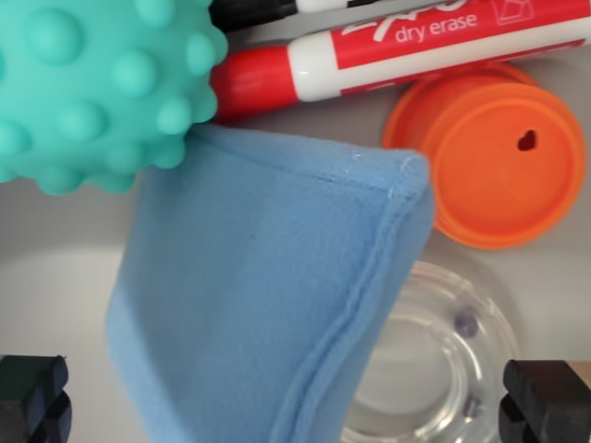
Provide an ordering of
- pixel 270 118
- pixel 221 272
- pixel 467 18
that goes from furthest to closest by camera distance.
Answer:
pixel 270 118 → pixel 467 18 → pixel 221 272

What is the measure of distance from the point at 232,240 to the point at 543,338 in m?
0.121

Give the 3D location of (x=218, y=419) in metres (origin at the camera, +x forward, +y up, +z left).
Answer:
(0.100, -0.036, 0.014)

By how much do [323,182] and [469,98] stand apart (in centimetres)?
5.3

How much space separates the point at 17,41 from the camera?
3.87 inches

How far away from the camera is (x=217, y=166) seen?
125mm

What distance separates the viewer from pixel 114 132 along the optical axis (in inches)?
4.32

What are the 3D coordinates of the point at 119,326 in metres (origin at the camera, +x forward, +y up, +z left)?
(0.145, -0.028, 0.046)

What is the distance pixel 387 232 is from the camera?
0.088 metres

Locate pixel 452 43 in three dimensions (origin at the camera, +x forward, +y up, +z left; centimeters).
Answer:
(13.7, 4.5, -3.9)

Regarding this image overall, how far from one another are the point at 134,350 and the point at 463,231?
0.086m

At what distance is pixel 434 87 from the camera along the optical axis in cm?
14.6

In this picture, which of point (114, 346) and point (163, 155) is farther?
point (114, 346)

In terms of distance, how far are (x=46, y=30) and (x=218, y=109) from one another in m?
0.052

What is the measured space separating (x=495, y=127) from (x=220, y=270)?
7.2 centimetres

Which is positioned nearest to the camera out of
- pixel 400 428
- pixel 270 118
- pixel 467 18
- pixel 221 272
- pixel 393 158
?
pixel 393 158

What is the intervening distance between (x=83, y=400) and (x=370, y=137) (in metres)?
0.127

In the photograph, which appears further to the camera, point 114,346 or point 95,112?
point 114,346

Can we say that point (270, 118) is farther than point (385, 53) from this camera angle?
Yes

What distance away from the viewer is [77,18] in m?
0.099

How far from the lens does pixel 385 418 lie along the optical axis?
186 mm

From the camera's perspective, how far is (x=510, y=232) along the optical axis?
0.137 meters

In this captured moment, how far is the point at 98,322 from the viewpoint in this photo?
0.174 m
